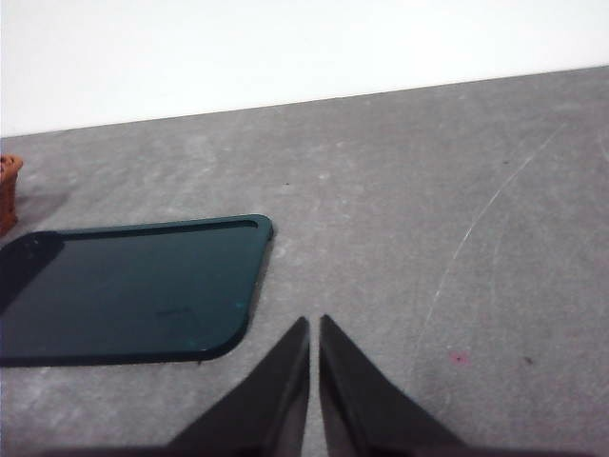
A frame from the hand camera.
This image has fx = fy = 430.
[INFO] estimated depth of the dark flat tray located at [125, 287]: 0.345 m.
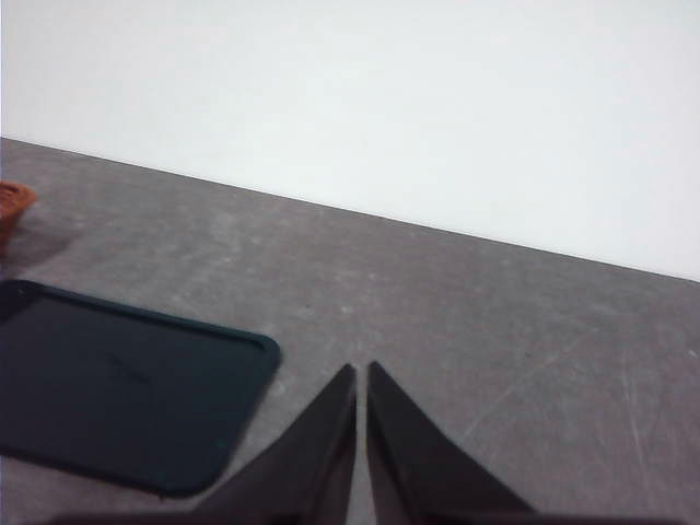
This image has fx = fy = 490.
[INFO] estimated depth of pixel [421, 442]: 0.084 m.
